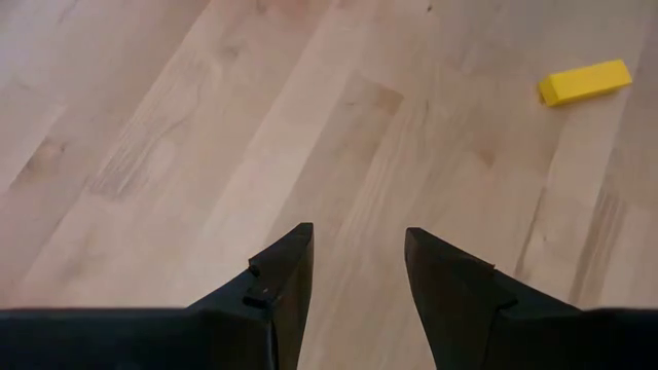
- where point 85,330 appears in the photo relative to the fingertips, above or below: below
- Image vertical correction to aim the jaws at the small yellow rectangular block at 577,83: up
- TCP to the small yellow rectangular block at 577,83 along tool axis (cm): 20
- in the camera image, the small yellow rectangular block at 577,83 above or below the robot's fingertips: above
